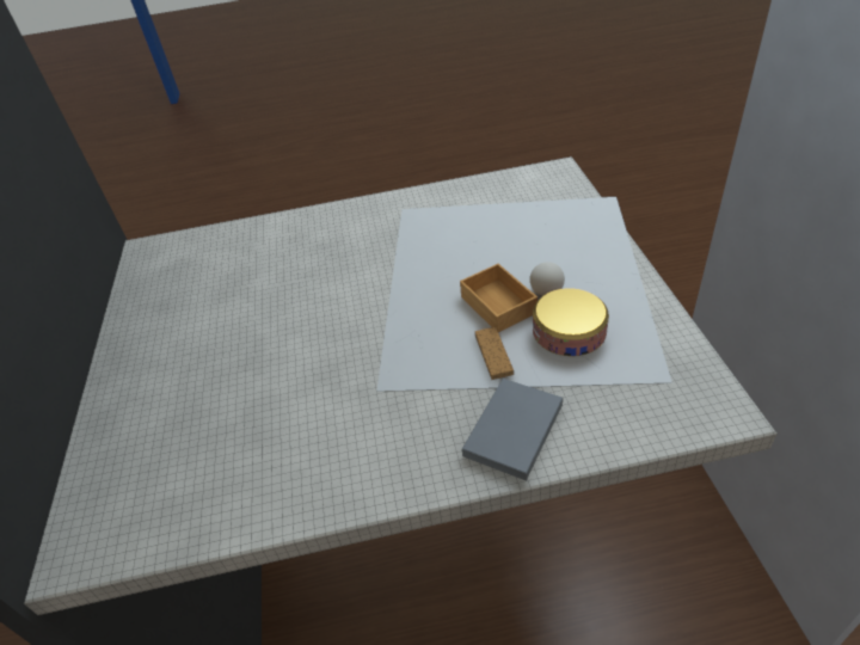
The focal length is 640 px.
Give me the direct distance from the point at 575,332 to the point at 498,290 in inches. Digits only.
5.6
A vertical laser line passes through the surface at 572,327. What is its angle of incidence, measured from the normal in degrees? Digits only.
1
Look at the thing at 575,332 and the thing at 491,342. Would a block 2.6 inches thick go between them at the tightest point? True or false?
false
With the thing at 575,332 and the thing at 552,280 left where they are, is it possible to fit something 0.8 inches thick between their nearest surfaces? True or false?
false
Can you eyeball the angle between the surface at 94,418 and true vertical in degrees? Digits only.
90
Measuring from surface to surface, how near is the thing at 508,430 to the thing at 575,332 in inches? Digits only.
2.5
